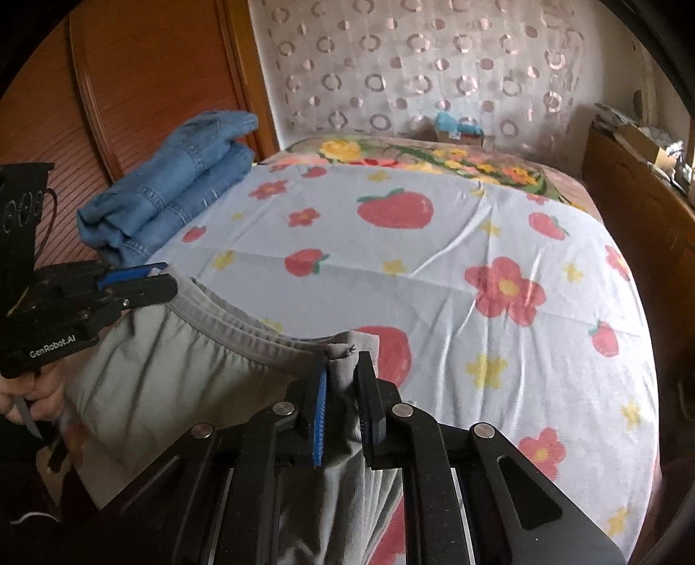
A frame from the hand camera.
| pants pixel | x=174, y=374 |
